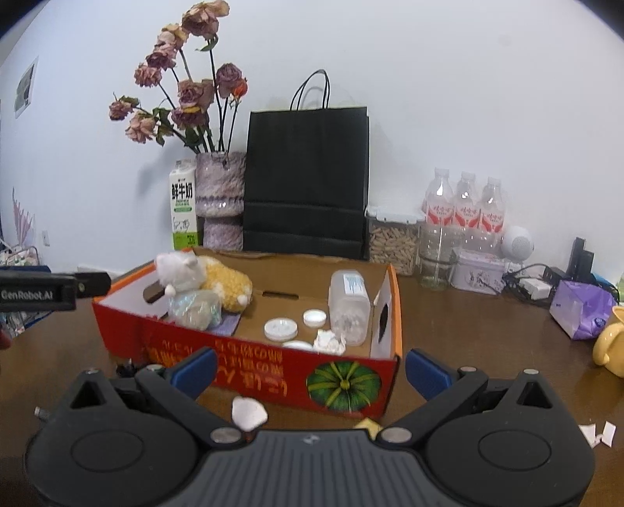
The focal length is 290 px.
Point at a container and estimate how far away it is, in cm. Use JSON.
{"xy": [393, 240], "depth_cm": 54.7}
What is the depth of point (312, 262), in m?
0.429
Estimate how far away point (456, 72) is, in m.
0.470
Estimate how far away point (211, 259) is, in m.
0.384
